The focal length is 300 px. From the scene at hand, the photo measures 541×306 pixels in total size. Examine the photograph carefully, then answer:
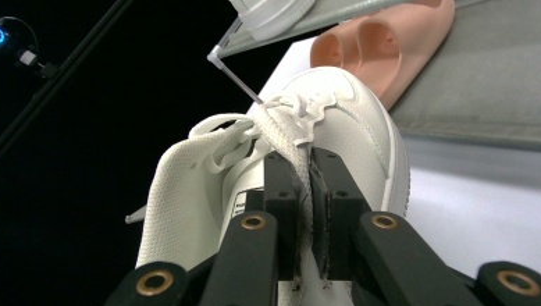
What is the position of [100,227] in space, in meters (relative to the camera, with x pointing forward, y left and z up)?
(1.186, 0.666, -0.293)

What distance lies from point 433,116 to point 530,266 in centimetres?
18.6

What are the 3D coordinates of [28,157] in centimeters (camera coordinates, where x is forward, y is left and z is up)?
(103.6, 82.9, -1.7)

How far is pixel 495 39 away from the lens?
0.36m

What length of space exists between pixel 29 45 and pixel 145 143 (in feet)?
1.60

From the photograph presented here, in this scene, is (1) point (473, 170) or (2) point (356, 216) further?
(1) point (473, 170)

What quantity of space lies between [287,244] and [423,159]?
31.4cm

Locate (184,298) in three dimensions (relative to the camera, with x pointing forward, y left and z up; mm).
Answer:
(53, 15, -25)

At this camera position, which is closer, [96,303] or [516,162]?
[516,162]

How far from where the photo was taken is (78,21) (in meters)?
1.06

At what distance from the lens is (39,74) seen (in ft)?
3.37

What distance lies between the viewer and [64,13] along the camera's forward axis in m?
1.04

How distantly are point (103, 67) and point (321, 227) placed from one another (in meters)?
1.25

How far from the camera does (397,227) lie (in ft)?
0.22

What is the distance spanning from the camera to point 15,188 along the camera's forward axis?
40.56 inches

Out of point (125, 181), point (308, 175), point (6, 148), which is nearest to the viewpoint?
point (308, 175)

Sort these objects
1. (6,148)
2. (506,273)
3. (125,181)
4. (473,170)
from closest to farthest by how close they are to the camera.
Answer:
(506,273) < (473,170) < (6,148) < (125,181)

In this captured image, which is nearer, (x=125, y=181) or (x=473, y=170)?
(x=473, y=170)

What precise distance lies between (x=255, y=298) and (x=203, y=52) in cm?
134.5

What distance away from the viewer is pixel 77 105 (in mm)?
1087

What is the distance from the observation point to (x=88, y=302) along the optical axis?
47.15 inches

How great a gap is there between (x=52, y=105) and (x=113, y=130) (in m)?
0.21

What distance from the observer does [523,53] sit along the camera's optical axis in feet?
1.06
